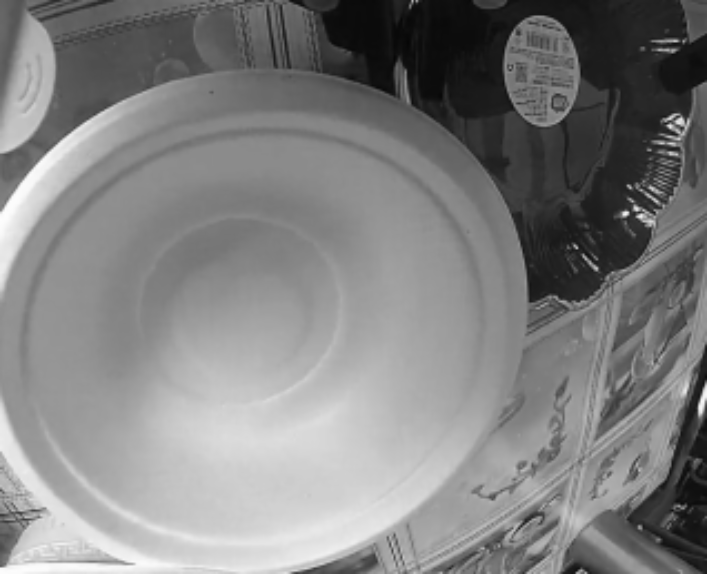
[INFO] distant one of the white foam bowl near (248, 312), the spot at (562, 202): the spot at (562, 202)
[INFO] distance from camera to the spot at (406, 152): 8.1 cm
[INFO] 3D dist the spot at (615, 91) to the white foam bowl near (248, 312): 16.6 cm
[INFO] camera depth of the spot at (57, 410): 8.0 cm
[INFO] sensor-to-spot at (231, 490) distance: 10.9 cm
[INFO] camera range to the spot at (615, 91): 15.4 cm
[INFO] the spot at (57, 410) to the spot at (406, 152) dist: 9.1 cm
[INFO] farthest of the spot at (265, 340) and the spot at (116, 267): the spot at (265, 340)
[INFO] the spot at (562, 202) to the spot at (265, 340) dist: 12.2 cm
